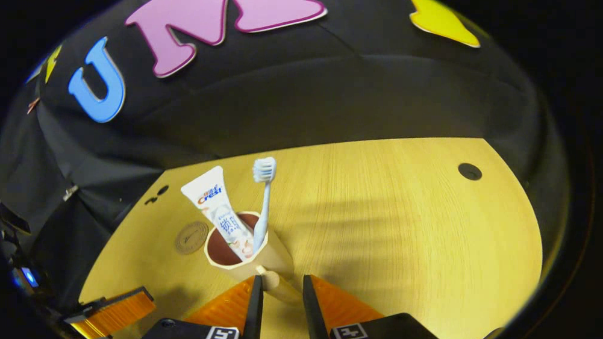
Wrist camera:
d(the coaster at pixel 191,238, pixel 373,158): 0.413 metres.
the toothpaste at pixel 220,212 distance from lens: 0.177 metres.
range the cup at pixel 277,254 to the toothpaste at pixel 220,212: 0.077 metres.
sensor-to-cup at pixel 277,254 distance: 0.178 metres.
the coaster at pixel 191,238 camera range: 0.323 metres.
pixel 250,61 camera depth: 0.301 metres.
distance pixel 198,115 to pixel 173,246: 0.352 metres.
